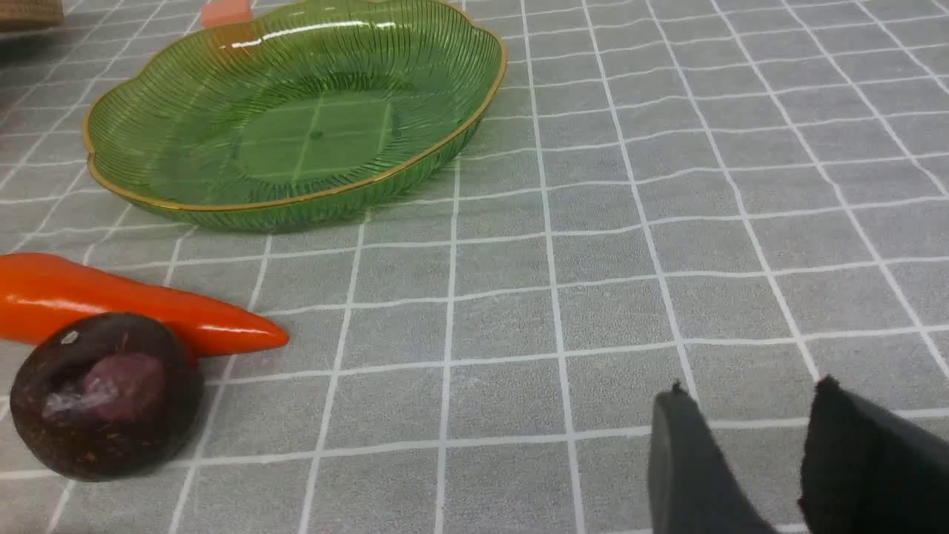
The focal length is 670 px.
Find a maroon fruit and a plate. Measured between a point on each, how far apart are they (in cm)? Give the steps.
Maroon fruit: at (107, 383), depth ≈ 23.5 cm
Plate: at (298, 110), depth ≈ 46.4 cm
Difference in the image plane ≈ 15.3 cm
Depth difference = 46.4 - 23.5 = 22.9 cm
Distance = sqrt(difference in the image plane^2 + depth difference^2) = sqrt(15.3^2 + 22.9^2) = 27.5 cm
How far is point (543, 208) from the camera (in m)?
0.352
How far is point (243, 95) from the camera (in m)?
0.470
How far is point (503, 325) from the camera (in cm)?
29.4
